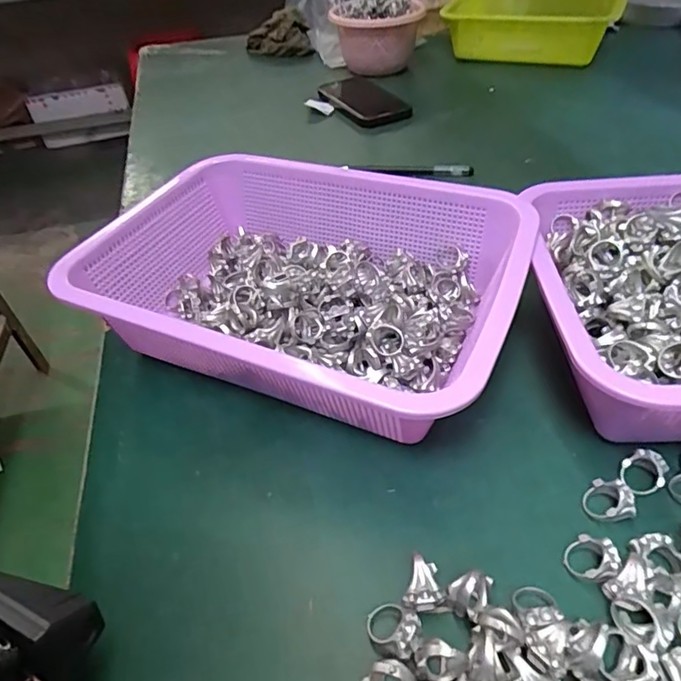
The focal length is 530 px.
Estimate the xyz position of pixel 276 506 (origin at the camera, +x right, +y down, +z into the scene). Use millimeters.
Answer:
(-39, 101, 321)

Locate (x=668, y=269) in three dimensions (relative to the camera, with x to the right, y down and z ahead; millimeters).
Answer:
(205, -44, 329)

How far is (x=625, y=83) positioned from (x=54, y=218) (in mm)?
1804

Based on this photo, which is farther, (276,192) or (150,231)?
(276,192)

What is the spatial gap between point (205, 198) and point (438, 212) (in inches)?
8.11

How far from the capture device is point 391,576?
28.6 cm

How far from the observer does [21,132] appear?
212.5 cm

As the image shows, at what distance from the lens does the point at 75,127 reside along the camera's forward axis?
2066mm

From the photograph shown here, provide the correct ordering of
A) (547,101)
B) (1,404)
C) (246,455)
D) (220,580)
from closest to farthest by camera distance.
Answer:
(220,580), (246,455), (547,101), (1,404)

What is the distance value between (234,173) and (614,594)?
16.51 inches

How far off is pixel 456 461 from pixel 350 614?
0.111 meters

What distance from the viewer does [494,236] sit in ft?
1.348

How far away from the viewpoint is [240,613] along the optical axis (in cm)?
27.7

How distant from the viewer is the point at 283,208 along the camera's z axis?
482mm

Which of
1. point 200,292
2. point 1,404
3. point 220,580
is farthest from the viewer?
point 1,404

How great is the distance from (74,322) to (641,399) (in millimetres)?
1482

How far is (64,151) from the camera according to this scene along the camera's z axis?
2.098m

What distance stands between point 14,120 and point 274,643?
257.5 cm

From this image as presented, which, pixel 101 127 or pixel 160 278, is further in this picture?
pixel 101 127

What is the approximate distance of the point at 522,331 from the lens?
0.408 meters

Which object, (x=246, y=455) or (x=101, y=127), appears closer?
(x=246, y=455)

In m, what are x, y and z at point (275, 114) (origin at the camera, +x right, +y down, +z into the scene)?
(-0.099, -0.346, 0.807)

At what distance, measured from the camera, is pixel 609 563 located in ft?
0.874
